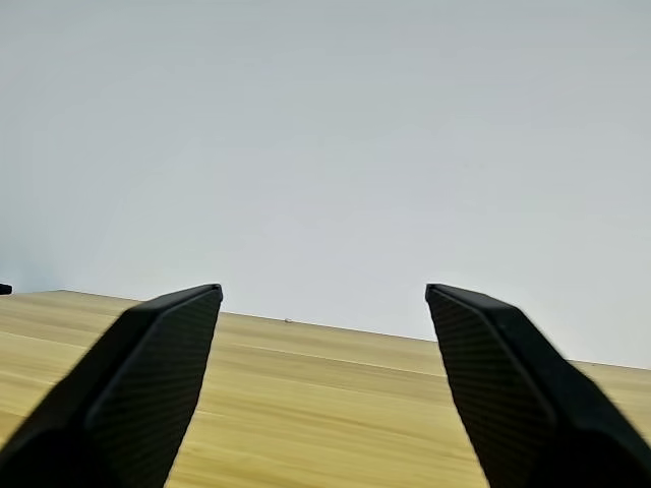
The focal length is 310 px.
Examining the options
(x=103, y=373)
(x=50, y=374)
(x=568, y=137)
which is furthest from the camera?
(x=568, y=137)

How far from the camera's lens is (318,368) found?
0.52 metres

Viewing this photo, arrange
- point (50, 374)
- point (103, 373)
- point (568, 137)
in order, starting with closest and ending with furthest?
point (103, 373), point (50, 374), point (568, 137)

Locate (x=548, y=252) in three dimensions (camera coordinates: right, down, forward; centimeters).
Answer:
(50.3, -2.2, 70.0)

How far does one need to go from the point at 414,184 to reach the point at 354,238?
0.19m

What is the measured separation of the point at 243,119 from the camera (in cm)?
77.9

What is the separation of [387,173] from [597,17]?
1.745 feet

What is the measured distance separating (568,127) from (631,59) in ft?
0.60

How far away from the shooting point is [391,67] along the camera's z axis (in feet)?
2.32

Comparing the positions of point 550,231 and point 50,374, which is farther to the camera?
point 550,231

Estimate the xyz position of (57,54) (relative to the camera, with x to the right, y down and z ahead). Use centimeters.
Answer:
(-75.2, -58.2, 84.5)

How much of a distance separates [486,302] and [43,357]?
0.60m

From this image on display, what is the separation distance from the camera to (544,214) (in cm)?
69.2

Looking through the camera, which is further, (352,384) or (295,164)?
(295,164)

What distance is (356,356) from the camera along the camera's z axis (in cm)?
59.6

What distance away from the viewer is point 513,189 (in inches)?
27.44

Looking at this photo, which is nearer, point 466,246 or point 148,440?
point 148,440

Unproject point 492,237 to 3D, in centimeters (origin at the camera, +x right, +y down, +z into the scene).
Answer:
(38.5, -5.8, 71.6)

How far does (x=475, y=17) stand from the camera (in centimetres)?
66.4

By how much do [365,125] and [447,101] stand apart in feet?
0.61

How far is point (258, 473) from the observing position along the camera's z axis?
26.6 centimetres

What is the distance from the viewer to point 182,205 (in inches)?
32.91

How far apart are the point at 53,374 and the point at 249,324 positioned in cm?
39.3
